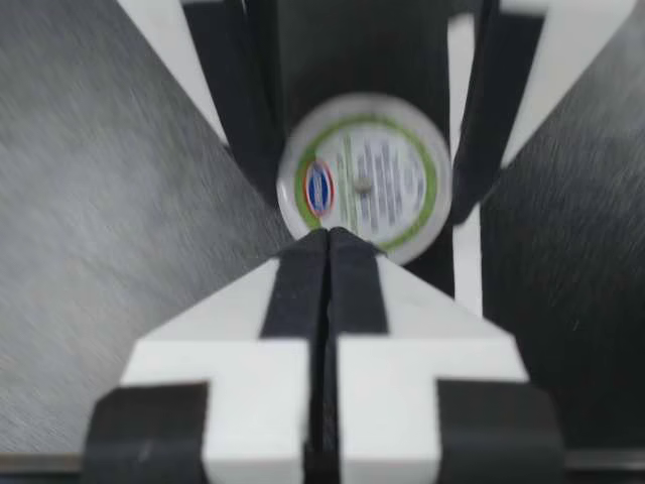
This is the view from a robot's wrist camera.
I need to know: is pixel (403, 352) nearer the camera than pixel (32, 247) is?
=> Yes
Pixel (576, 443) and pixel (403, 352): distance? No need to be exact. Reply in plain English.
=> The actual distance between pixel (576, 443) and pixel (403, 352) is close to 16 cm.
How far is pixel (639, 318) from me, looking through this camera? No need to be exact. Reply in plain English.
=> Pixel (639, 318) sits 21 cm from the camera.
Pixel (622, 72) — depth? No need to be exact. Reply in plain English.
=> Pixel (622, 72) has a depth from the camera of 23 cm.
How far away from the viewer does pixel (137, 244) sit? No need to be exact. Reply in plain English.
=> From where the picture was taken, pixel (137, 244) is about 23 cm away.
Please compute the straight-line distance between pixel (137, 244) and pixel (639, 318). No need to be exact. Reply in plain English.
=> Taking depth into account, pixel (137, 244) and pixel (639, 318) are 17 cm apart.
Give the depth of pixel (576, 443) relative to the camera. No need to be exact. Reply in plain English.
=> The z-distance from the camera to pixel (576, 443) is 20 cm.
